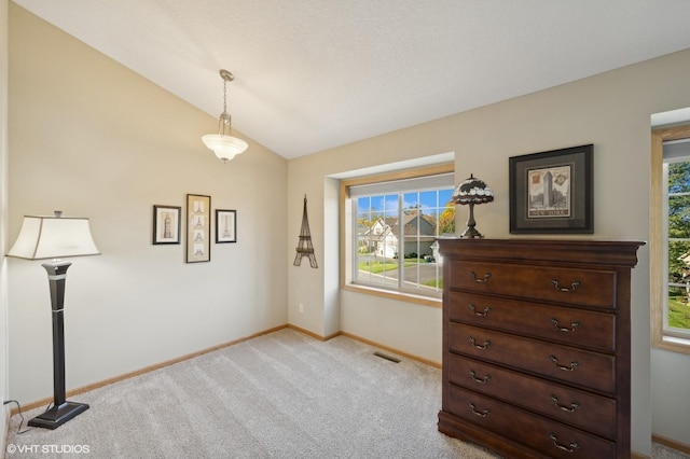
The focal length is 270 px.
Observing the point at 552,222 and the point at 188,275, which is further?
the point at 188,275

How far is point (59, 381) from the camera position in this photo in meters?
2.17

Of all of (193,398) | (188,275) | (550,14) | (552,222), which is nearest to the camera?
(550,14)

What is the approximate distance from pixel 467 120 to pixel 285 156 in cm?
255

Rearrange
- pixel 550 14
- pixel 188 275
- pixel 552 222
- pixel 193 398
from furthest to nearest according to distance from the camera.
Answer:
1. pixel 188 275
2. pixel 193 398
3. pixel 552 222
4. pixel 550 14

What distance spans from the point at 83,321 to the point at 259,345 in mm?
1759

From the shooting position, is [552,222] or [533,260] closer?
[533,260]

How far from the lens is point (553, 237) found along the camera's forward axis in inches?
79.7

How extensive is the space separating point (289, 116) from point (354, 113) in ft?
2.50

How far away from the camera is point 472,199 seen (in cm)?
208

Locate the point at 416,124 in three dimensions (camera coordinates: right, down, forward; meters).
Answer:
(0.74, -1.08, 2.80)

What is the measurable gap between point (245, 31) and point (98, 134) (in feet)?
5.81

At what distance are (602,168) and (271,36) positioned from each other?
2.55 m

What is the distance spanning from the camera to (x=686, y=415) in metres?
1.81

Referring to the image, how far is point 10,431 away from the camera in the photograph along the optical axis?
1.99 metres

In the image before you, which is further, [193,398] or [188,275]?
[188,275]

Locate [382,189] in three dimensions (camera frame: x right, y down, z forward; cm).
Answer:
(48, -52, 350)

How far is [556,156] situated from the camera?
2.02 m

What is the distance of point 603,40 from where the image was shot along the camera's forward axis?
1.66 m

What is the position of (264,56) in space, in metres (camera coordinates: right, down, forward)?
(-0.66, -1.43, 2.25)

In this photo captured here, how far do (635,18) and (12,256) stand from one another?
4352 mm

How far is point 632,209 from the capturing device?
1761 mm

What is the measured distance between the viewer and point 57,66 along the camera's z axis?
2379mm
